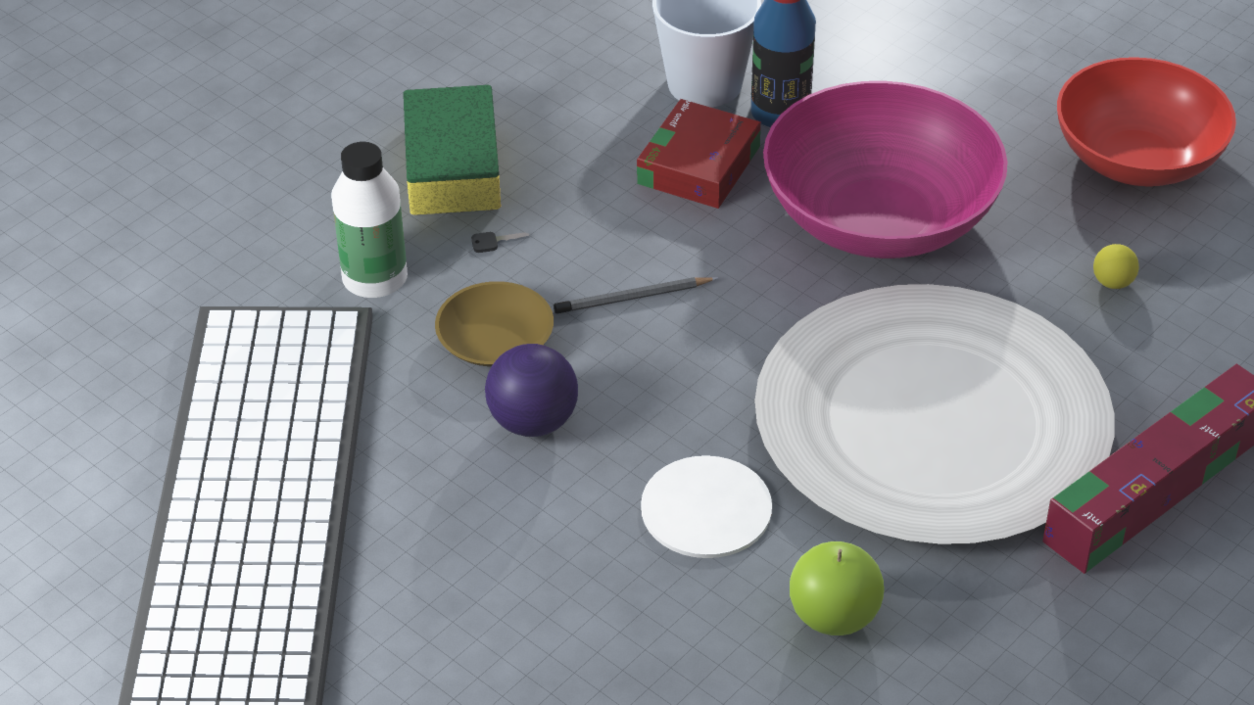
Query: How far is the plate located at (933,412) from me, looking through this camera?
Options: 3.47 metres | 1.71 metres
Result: 1.71 metres
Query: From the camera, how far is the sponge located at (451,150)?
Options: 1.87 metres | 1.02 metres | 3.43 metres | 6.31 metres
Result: 1.87 metres
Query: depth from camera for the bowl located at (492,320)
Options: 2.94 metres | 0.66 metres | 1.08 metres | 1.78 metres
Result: 1.78 metres
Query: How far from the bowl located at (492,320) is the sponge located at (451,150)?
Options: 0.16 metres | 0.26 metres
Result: 0.16 metres
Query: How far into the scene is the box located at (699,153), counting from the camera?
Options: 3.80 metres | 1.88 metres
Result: 1.88 metres
